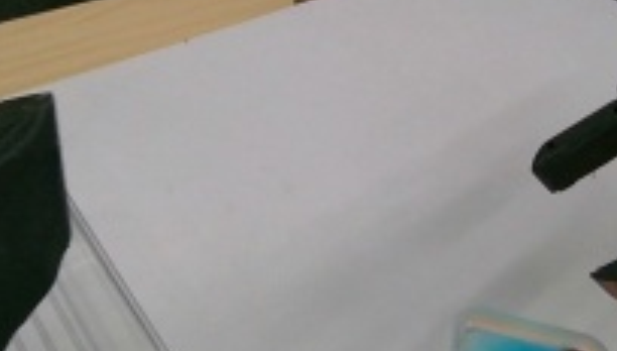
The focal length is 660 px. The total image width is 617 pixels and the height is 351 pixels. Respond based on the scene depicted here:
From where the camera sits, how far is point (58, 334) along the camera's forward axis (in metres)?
0.289

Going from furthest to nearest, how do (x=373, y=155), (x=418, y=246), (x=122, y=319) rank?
(x=373, y=155) > (x=418, y=246) > (x=122, y=319)

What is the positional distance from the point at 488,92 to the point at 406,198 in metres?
0.132

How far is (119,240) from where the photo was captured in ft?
1.078

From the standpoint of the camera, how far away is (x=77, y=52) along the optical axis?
0.451 m

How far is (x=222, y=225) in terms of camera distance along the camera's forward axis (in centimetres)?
34.6

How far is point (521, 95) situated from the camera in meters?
0.470

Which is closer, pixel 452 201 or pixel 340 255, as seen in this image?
pixel 340 255

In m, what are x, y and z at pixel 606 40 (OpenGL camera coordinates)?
(0.254, 0.114, -0.543)

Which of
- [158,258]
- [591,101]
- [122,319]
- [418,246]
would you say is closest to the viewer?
[122,319]

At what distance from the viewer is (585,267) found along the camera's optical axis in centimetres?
36.7

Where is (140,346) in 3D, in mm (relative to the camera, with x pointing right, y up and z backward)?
(-73, -74, -294)

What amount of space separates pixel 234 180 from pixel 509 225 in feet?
0.524

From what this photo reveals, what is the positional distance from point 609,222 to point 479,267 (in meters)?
0.101

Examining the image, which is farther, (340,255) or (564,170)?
(340,255)

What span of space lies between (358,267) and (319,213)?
0.127ft

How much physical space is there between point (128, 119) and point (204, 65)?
71 mm

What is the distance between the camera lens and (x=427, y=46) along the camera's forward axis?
1.612 feet

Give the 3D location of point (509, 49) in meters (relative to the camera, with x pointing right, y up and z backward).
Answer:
(0.159, 0.099, -0.507)

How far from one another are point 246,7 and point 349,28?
0.092 meters

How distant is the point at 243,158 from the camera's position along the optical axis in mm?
380

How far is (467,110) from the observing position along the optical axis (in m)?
0.446

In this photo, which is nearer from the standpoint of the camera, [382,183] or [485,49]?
[382,183]
